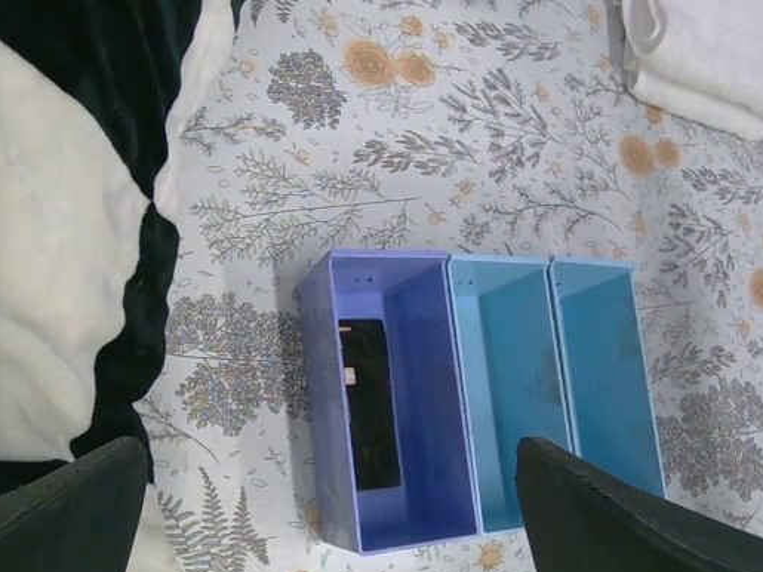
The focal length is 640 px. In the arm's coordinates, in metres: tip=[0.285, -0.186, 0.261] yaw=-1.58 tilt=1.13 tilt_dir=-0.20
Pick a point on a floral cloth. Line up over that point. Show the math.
Floral cloth: pixel (411, 122)
Going straight down, the gripper lands at: (176, 477)
Gap right in the image ~ 0.158 m
Gap up in the image ~ 0.269 m
Image right, in the arm's axes = (cos(yaw), sin(yaw)) = (cos(-1.58), sin(-1.58)) = (-0.009, -1.000)
Image up, in the arm's axes = (-sin(yaw), cos(yaw)) = (1.000, -0.009)
Move = gap right * image right + gap up * image up = 0.158 * (-0.009, -1.000) + 0.269 * (1.000, -0.009) = (0.268, -0.160) m
New position = tip + move = (0.285, -0.186) + (0.268, -0.160) = (0.553, -0.346) m
Length of the move = sqrt(0.268**2 + (-0.160)**2) = 0.312 m
Lined up before moving (within 0.02 m)? 0.312 >= 0.02, so no
